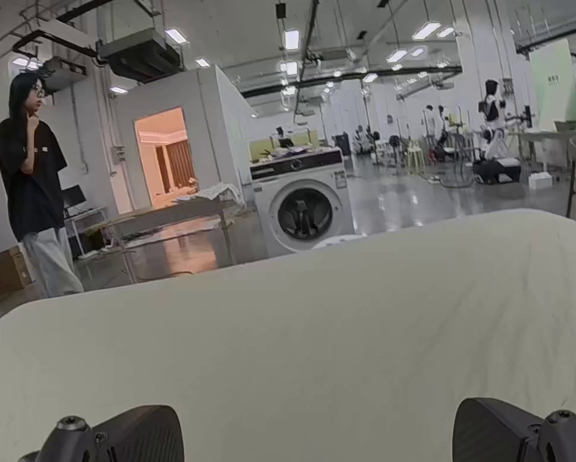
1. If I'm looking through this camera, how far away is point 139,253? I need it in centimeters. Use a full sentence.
Looking through the camera, point 139,253 is about 511.7 centimeters away.
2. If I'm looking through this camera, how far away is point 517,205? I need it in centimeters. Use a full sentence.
Looking through the camera, point 517,205 is about 302.0 centimeters away.
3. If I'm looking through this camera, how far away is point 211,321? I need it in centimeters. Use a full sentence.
Looking through the camera, point 211,321 is about 67.6 centimeters away.
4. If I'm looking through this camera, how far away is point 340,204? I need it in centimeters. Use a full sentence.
Looking through the camera, point 340,204 is about 212.5 centimeters away.
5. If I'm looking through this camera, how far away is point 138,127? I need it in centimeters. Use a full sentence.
Looking through the camera, point 138,127 is about 673.5 centimeters away.
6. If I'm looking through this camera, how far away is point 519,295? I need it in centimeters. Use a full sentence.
Looking through the camera, point 519,295 is about 48.5 centimeters away.
